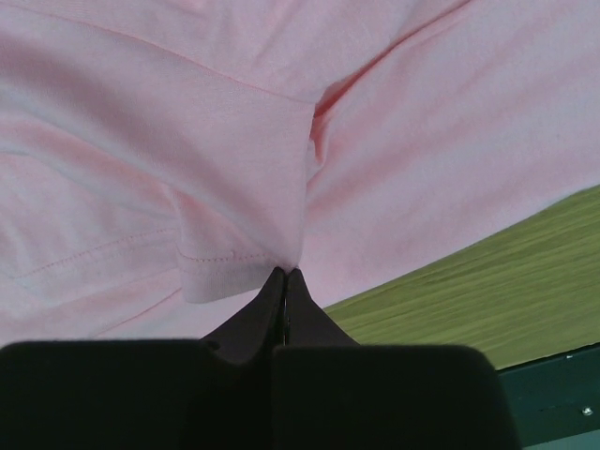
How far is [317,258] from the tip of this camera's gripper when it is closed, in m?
0.036

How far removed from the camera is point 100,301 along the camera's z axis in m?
0.187

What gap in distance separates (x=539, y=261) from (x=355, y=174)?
13.5 centimetres

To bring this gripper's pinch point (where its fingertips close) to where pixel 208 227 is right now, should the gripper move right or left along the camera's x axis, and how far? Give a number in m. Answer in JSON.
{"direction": "left", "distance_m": 0.035}

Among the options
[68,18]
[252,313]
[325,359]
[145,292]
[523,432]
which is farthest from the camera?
[523,432]

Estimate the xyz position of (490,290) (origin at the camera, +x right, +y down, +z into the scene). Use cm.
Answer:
(11.6, 3.7, 22.5)

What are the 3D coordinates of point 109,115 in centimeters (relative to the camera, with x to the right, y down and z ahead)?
(-7.7, -4.5, 14.4)

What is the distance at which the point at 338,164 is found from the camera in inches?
6.24

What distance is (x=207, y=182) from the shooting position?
0.153 m

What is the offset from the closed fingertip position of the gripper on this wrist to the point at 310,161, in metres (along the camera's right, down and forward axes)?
(0.010, -0.047, 0.005)

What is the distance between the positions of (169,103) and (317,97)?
0.059m

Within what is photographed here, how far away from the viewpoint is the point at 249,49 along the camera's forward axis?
139 millimetres

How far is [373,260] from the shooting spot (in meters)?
0.185

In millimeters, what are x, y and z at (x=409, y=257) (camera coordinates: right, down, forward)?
(54, 14, 187)

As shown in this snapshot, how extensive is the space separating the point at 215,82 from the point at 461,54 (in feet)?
0.319

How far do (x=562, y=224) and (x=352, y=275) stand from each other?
4.79 inches

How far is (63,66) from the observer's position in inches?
5.43

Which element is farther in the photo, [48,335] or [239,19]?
[48,335]

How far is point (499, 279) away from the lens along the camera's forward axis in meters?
0.220

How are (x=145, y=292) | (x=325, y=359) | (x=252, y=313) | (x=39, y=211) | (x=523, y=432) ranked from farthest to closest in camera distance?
(x=523, y=432)
(x=145, y=292)
(x=39, y=211)
(x=252, y=313)
(x=325, y=359)

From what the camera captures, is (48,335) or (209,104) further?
(48,335)

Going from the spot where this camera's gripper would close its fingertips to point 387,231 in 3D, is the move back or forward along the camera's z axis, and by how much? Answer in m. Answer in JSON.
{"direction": "forward", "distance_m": 0.027}

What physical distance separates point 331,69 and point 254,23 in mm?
33

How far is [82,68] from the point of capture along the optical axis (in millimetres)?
139

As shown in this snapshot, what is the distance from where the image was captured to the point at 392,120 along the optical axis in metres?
0.151

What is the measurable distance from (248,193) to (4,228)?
118 millimetres

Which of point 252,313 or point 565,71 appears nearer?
point 252,313
